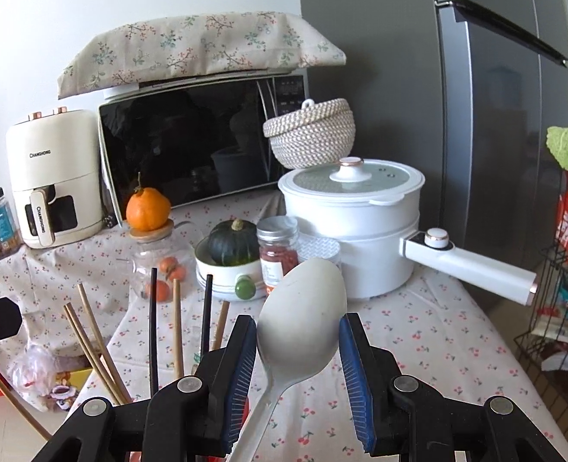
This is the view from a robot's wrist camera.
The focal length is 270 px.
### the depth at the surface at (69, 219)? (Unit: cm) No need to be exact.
60 centimeters

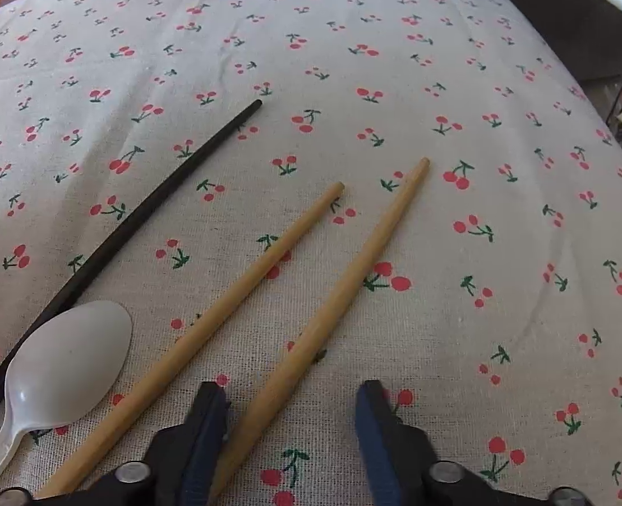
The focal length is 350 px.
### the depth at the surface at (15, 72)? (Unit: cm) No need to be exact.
22 centimeters

